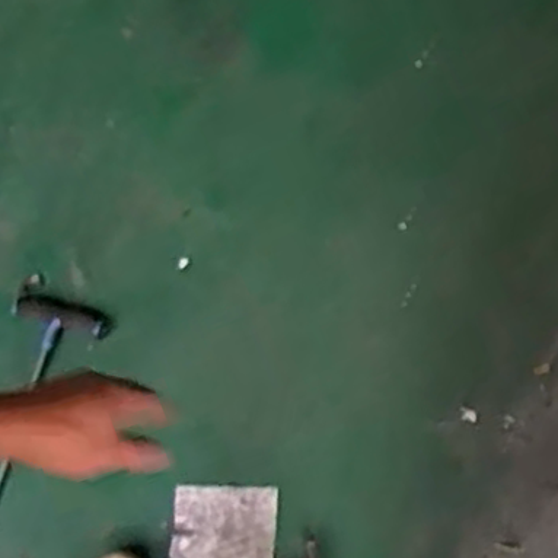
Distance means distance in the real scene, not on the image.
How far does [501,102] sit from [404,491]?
2.226 feet

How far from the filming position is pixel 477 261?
5.013 feet

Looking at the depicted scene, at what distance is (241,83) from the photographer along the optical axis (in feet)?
5.458

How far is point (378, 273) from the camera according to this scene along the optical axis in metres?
1.536

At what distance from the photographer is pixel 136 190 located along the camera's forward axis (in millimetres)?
1626

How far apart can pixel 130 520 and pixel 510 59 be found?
1002mm

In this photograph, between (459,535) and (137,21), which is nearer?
(459,535)

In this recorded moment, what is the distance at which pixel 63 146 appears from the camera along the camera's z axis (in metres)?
1.674

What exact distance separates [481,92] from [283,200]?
0.393m

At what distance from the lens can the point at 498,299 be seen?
150.5cm

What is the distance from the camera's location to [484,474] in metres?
1.410

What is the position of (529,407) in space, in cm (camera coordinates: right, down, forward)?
(38.6, 19.8, 143.9)

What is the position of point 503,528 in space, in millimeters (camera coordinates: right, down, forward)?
(332, 369, 1382)

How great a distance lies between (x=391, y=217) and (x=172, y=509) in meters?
0.581

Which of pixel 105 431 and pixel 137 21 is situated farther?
pixel 137 21

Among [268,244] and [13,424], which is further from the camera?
[268,244]

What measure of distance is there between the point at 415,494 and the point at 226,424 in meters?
0.307

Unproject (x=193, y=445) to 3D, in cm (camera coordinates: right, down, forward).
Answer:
(-13.0, 25.3, 143.9)

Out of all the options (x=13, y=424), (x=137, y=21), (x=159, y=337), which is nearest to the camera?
(x=13, y=424)

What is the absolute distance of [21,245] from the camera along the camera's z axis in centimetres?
162.0

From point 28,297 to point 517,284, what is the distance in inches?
31.16

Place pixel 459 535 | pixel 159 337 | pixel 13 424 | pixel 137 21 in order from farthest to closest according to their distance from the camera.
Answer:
1. pixel 137 21
2. pixel 159 337
3. pixel 459 535
4. pixel 13 424

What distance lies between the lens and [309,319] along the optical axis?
152.3cm
